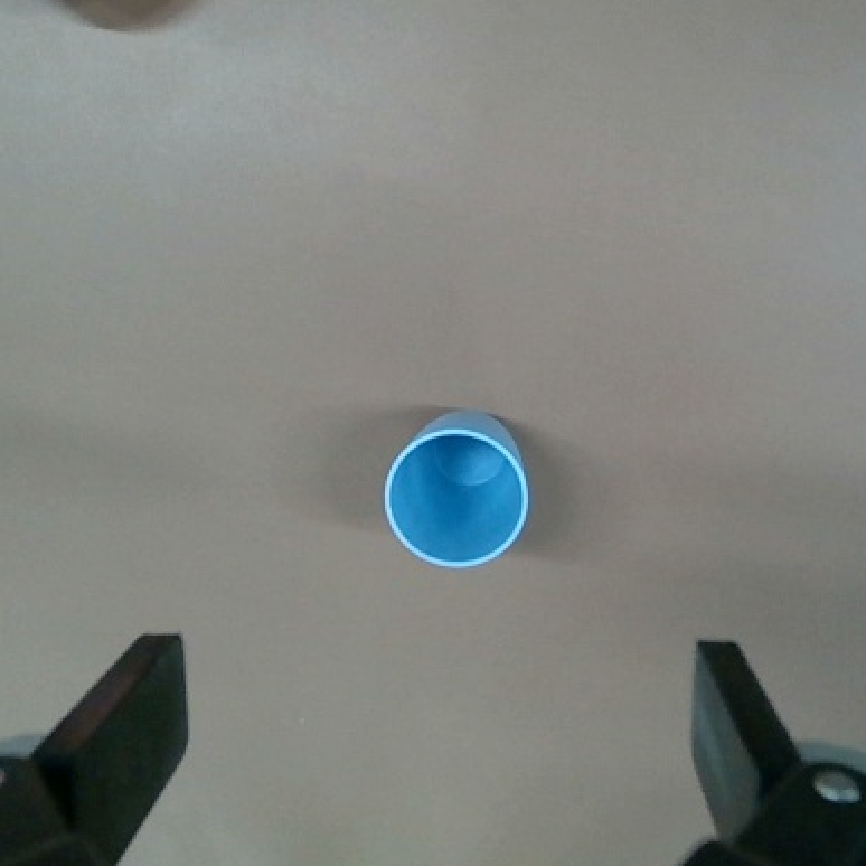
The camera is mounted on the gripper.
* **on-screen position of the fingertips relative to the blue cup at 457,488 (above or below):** below
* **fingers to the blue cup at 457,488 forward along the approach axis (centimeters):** 40.2
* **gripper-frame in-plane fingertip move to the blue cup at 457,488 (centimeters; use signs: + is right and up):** -1.6, -8.2
